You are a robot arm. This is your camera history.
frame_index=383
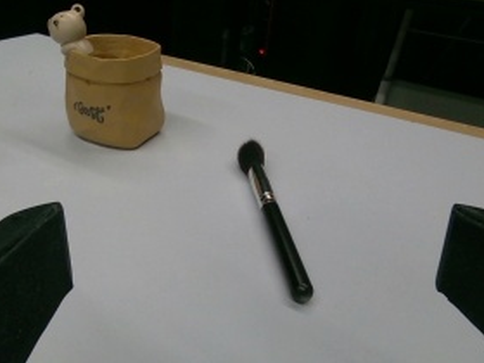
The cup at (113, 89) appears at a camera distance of 289 mm.
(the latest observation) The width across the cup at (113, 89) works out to 77 mm.
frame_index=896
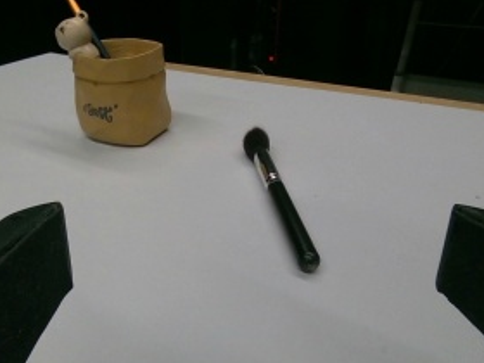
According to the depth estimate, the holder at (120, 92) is 303 mm from the camera.
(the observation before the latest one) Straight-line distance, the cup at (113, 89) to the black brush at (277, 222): 165 mm.
